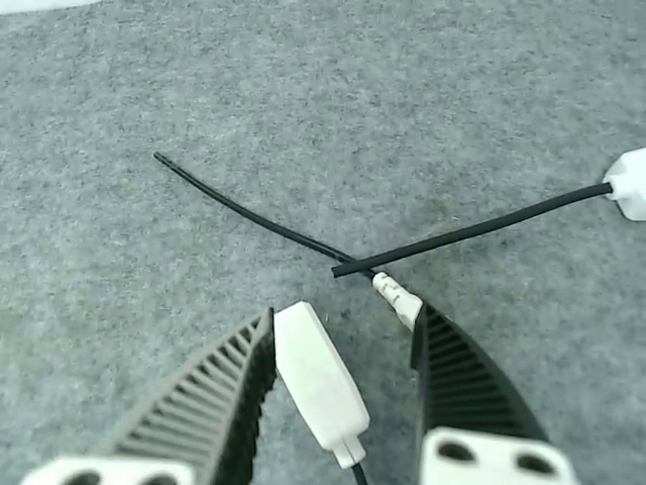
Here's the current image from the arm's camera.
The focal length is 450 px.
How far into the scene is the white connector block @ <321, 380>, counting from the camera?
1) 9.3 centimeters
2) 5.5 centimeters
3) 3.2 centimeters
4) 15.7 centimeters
4
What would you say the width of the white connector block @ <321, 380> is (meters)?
0.021 meters
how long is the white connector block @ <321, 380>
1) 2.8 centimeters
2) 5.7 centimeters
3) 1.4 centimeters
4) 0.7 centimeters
2
